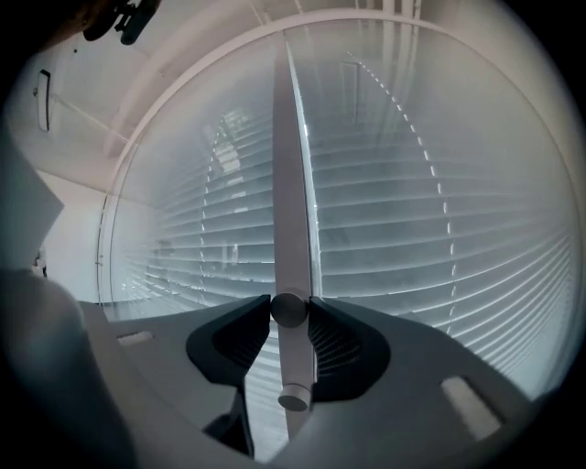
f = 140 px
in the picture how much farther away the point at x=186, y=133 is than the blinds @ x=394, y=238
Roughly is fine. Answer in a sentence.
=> It's 0.18m deeper.
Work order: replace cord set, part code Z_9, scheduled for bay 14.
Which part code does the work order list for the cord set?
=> The work order lists part code Z_9.
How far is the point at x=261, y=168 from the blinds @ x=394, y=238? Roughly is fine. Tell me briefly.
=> approx 0.19m
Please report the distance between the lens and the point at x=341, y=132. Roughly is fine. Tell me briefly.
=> 0.16m from the camera.
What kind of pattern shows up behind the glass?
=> There are rows of roughly horizontal stripes, crossed by dotted lines.
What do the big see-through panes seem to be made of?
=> They seem to be made of glass.
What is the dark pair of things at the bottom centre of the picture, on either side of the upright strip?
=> Gripper fingers
